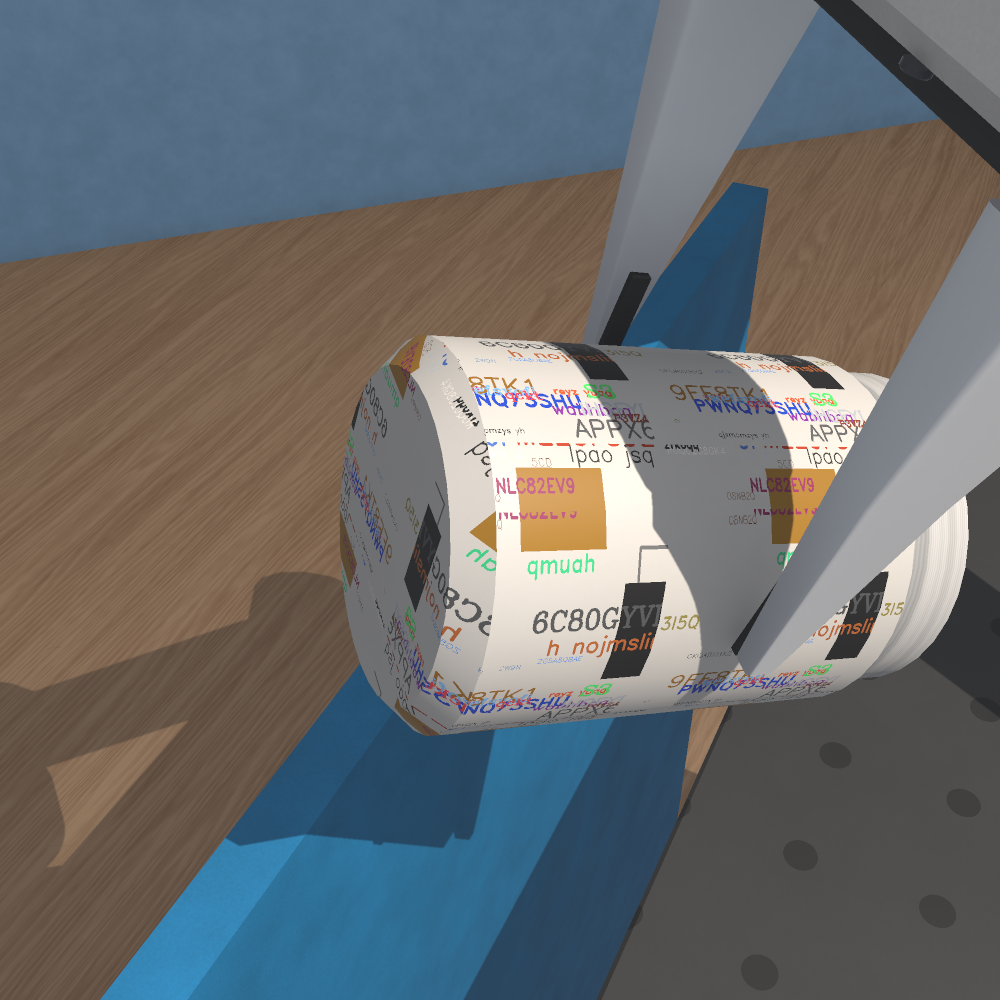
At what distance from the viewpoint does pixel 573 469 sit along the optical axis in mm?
197

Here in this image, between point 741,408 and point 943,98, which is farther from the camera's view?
point 741,408

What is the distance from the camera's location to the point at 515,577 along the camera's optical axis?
0.191m

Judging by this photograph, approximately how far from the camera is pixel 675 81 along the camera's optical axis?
215 millimetres

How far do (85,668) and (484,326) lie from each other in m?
0.989

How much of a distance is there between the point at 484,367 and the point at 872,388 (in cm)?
9.6

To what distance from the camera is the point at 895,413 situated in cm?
16.3

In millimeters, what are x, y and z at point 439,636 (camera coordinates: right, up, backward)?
(-11, -24, -197)

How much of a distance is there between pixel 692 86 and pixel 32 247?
2.428 m

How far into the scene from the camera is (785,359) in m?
0.244

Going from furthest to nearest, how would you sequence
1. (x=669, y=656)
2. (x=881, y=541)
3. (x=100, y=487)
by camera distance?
(x=100, y=487)
(x=669, y=656)
(x=881, y=541)

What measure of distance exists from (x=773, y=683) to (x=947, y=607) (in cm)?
4.3

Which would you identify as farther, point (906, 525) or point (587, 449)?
point (587, 449)

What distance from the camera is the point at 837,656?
231 mm

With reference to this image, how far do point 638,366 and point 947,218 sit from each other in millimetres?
2456

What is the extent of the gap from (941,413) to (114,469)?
183.9cm

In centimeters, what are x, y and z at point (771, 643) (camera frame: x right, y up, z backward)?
(4.9, -2.6, -20.0)

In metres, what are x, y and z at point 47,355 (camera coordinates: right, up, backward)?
(-0.852, 0.272, -2.110)

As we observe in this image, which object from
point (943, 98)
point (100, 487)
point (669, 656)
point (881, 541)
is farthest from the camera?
point (100, 487)

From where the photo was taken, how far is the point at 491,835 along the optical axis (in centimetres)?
48.9

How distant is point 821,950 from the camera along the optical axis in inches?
16.25

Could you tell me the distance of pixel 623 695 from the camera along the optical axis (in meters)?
0.216

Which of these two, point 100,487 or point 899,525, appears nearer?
point 899,525
